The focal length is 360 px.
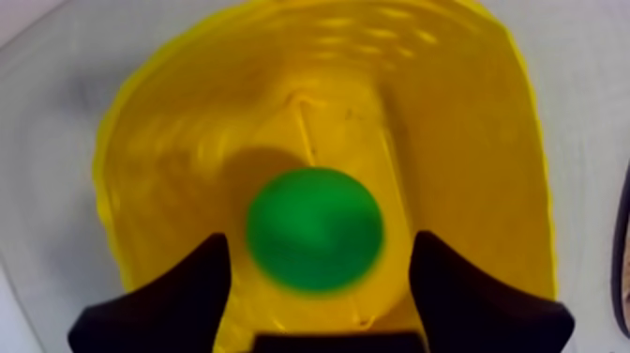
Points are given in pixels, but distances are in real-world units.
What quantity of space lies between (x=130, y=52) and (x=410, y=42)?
19.2 centimetres

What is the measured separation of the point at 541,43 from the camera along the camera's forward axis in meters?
0.23

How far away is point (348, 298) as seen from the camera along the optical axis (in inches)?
9.45

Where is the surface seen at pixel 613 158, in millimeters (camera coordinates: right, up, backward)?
(261, 18, -237)

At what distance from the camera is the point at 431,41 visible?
0.16 meters

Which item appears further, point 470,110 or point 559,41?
point 559,41

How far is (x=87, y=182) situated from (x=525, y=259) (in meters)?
0.29

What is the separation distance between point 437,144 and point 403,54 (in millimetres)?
53

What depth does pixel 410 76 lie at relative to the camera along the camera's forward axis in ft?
0.61

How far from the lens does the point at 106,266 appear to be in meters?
0.25

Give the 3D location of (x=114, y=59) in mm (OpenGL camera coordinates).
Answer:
(-147, 88, -228)

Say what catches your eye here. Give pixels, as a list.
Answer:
- pear (314, 229)

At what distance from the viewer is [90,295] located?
0.25 m

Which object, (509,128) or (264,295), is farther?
(264,295)

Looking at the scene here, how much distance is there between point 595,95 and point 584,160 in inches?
2.23

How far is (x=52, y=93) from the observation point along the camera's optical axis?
0.23 m

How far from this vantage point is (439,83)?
0.17m

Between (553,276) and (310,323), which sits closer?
(553,276)
